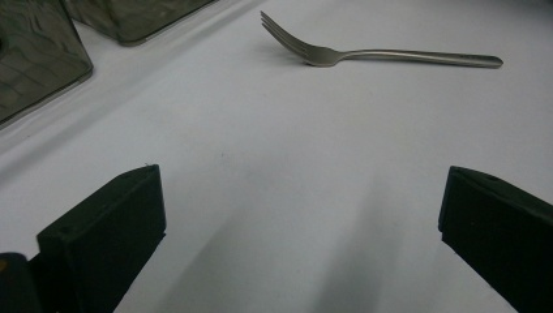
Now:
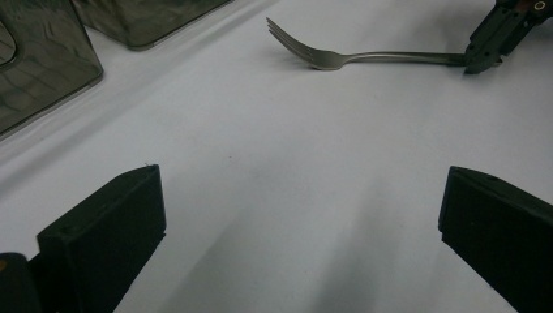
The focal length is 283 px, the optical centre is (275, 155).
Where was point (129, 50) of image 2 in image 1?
[120, 45]
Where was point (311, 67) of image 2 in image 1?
[305, 63]
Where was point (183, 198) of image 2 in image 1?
[175, 197]
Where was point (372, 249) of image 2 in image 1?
[367, 248]
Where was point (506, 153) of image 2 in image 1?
[502, 150]
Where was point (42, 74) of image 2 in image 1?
[28, 70]
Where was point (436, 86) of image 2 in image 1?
[432, 83]
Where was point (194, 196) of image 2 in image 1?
[187, 195]
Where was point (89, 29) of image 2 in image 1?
[78, 23]
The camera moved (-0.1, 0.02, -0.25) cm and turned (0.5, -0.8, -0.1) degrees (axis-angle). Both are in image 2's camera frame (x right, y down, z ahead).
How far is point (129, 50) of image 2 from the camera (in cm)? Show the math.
In image 1: (120, 45)
Lens distortion: small
Corrected for the turn = (120, 45) rotated by (-0.5, 0.8, 0.1) degrees = (126, 48)
Shift in x = 126 - 129 = -3 px, too small to triangulate
Estimated depth ≈ 19.5 cm
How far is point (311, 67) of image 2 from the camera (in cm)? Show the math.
In image 1: (305, 63)
Lens distortion: small
Corrected for the turn = (305, 63) rotated by (-0.5, 0.8, 0.1) degrees = (309, 66)
Shift in x = 309 - 311 = -2 px, too small to triangulate
Estimated depth ≈ 19.9 cm
